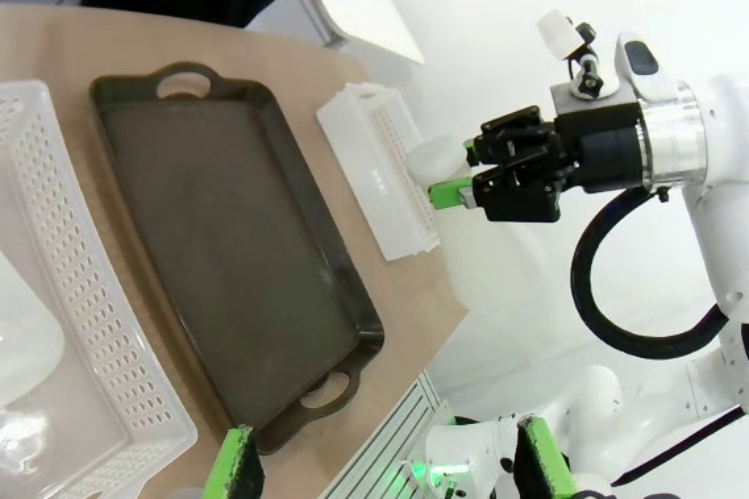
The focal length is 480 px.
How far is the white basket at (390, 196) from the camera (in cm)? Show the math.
Real span ≈ 28.7 cm
Edge pixels: (349, 84), (428, 250)
Span in pixels = √((428 − 349)² + (250 − 84)²) = 184 px
Depth = focal length × real span ÷ span in pixels = 480 × 28.7 ÷ 184 = 74.9 cm
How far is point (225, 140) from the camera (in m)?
0.528
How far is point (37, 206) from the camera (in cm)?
29.8
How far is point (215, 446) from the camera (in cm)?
39.6
